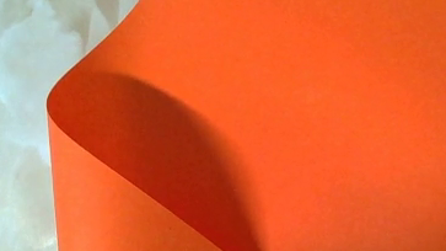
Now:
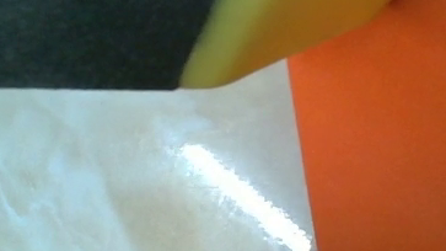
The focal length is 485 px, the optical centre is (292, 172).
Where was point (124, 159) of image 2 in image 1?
out of view
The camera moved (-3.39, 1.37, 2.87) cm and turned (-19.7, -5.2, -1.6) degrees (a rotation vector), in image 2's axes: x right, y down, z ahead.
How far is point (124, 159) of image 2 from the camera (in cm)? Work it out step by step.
In image 1: out of view, so can't triangulate
Depth by eye: about 11.3 cm
